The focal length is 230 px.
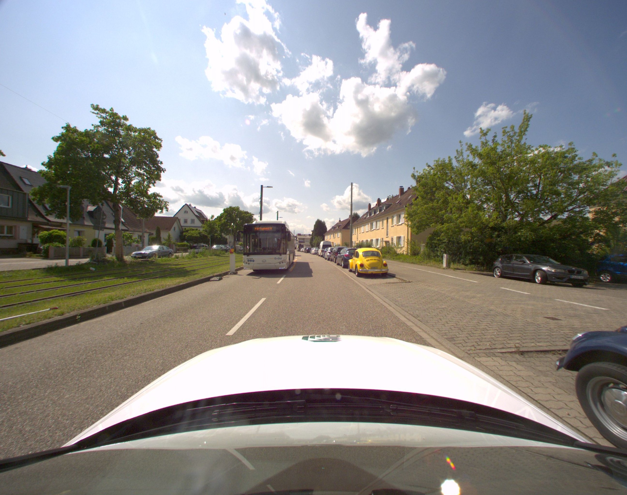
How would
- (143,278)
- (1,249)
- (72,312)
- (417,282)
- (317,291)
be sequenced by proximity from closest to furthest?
1. (72,312)
2. (317,291)
3. (417,282)
4. (143,278)
5. (1,249)

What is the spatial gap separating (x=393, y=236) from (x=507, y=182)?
1760 centimetres

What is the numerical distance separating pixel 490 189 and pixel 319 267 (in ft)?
47.1

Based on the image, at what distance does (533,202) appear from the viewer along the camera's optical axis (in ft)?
47.0

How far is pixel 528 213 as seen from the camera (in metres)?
13.0

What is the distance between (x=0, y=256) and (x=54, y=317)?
28.7 m

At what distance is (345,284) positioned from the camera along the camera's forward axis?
384 inches

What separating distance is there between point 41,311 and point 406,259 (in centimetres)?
2260

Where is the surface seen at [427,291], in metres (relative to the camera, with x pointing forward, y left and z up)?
(7.75, -3.63, -1.46)

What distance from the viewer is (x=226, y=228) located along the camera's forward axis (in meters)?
49.6

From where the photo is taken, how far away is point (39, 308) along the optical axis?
578 centimetres

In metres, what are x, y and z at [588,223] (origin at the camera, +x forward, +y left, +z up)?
(13.28, -15.31, 1.24)

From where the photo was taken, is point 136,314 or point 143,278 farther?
point 143,278

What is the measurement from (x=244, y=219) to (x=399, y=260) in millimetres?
38531

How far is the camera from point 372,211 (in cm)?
4357

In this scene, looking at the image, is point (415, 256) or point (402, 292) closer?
point (402, 292)

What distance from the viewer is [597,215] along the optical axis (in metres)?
13.5

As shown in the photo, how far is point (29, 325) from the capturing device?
433cm

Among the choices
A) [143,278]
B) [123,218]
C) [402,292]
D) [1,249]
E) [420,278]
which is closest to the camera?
[402,292]

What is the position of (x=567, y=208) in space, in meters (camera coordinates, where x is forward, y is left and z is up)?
(14.15, -15.07, 2.22)

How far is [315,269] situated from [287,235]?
11.3ft

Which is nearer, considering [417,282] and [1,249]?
[417,282]

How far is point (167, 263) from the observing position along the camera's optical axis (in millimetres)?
20711
